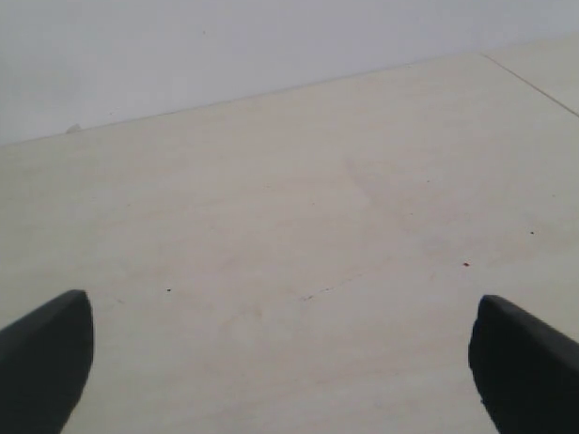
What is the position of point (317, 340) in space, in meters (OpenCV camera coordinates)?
(0.019, 0.083, 0.314)

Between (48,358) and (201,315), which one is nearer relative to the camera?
(48,358)

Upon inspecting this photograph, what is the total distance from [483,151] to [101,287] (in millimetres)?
378

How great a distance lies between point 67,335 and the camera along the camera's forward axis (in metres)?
0.09

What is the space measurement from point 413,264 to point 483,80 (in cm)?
35.3

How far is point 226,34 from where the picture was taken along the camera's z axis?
1.954 feet

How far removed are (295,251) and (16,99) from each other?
46.3 centimetres

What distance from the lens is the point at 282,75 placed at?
64.7 cm

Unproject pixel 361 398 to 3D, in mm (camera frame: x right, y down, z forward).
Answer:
(42, 106, 277)

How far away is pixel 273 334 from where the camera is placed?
322 mm

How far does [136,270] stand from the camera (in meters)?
0.40

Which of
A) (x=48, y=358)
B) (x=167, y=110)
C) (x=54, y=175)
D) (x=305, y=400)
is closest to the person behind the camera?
(x=48, y=358)

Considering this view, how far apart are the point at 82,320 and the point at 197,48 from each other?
0.56 metres

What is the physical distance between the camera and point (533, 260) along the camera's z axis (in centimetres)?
34.1

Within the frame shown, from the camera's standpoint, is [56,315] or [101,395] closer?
[56,315]

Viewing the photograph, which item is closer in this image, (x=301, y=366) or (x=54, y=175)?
(x=301, y=366)

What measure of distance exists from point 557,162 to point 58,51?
578mm

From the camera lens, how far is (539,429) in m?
0.08

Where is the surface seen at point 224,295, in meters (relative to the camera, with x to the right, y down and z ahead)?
(-0.050, 0.060, 0.359)

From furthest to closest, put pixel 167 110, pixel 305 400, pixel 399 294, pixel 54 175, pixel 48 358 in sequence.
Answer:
pixel 167 110 > pixel 54 175 > pixel 399 294 > pixel 305 400 > pixel 48 358

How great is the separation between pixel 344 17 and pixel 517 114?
9.91 inches

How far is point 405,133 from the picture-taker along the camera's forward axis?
1.690 ft

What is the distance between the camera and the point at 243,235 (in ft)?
1.36
